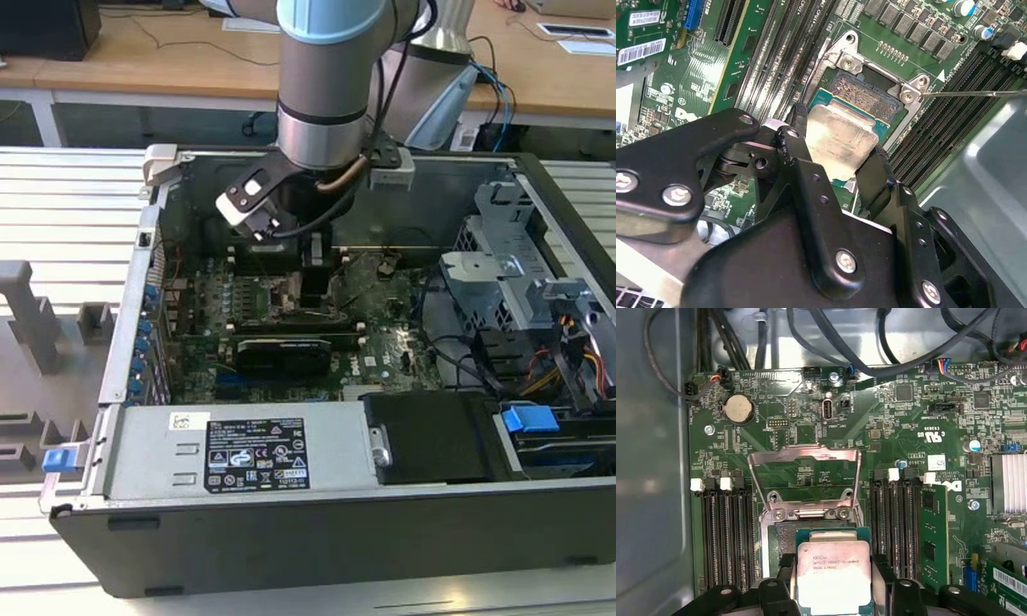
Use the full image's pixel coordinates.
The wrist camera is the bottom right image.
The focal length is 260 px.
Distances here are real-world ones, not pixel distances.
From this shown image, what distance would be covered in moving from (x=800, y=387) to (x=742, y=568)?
0.464ft

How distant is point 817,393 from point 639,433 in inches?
4.59

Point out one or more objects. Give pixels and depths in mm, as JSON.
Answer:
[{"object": "cpu cover", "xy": [803, 455], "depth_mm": 190}]

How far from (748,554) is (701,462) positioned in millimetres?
77

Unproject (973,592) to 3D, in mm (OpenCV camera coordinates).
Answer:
(63, 53, 104)

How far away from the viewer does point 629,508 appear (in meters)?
0.133

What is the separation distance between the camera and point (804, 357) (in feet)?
0.669

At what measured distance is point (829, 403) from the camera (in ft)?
0.581

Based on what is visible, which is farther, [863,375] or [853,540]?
[863,375]

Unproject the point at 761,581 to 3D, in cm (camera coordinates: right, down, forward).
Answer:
(-2.7, 5.3, 11.5)

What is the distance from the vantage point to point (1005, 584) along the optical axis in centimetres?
15.0

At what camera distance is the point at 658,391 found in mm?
160

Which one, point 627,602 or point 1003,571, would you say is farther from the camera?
point 1003,571

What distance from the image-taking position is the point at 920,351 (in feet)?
0.665

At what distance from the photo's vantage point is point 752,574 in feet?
0.619

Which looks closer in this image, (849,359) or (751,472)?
(849,359)

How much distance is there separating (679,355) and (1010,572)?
0.260 m

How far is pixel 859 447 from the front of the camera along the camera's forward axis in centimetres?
18.9
